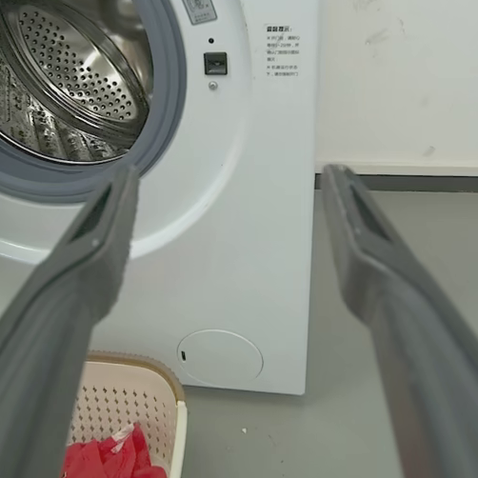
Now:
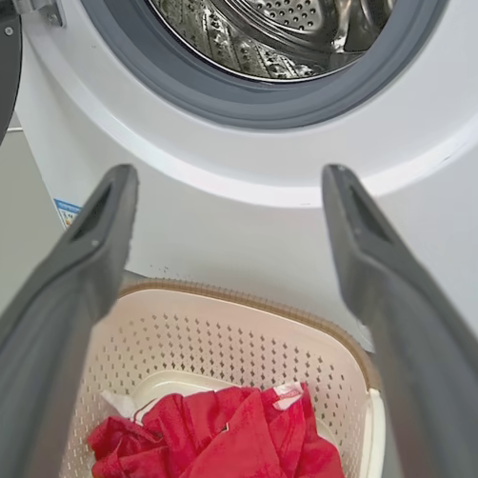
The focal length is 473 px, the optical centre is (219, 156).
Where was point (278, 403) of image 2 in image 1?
[115, 447]
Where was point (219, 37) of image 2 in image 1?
[47, 131]
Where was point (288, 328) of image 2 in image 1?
[114, 372]
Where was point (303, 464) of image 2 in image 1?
out of view
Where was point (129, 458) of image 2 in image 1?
out of view
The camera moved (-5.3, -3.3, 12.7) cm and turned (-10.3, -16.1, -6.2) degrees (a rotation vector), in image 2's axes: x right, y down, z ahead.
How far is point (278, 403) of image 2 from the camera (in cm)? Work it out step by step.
Match in image 1: (115, 447)
Lens distortion: small
With the camera's turn undone = (115, 447) rotated by (10.3, 16.1, 6.2) degrees = (230, 330)
Disparity in y = 330 - 403 = -73 px
Pixels from centre = 330 - 156 = 174 px
Depth = (focal length · move down - pixels from centre · move ahead) / disparity = (473 · (-3.3) - 174 · 12.7) / (-73) = (-1560.9 - 2209.8) / (-73) = -3770.7 / (-73) = 51.7 cm
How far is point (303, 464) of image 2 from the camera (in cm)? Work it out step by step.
Match in image 1: out of view, so can't triangulate
Depth ≈ 43.8 cm
